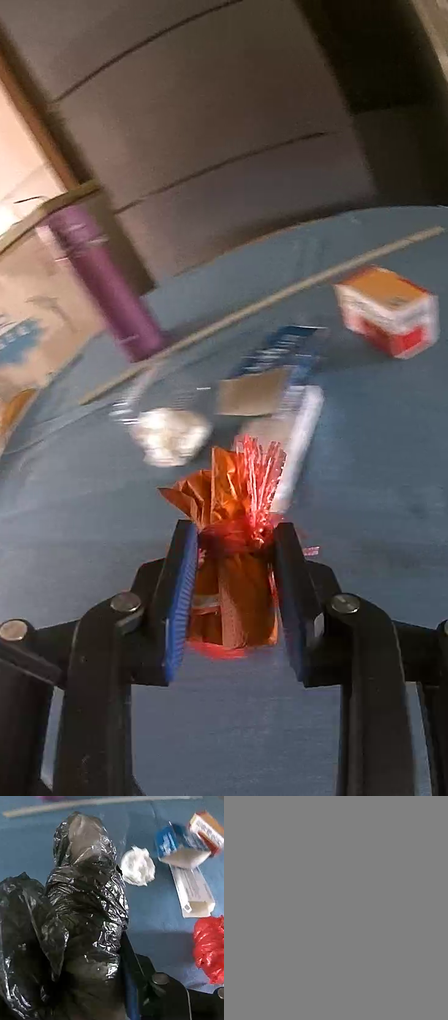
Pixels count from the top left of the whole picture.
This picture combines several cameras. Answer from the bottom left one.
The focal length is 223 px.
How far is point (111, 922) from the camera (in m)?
0.099
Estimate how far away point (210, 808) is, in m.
0.528
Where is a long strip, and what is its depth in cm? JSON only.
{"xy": [100, 803], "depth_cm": 41.1}
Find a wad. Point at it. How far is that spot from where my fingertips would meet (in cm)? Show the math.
Where the fingertips would meet: at (78, 938), depth: about 13.1 cm
Wad: at (138, 865), depth: about 26.8 cm
Forward = object depth - fingertip depth = 26.8 - 13.1 = 13.7 cm
Right of the fingertips: about 7.3 cm
Down from the fingertips: about -5.4 cm
Straight-line distance = sqrt(forward^2 + right^2 + down^2) = sqrt(13.7^2 + 7.3^2 + (-5.4)^2) = 16.4 cm
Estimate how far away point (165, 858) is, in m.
0.300
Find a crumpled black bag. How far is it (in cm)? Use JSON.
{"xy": [56, 942], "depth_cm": 7.2}
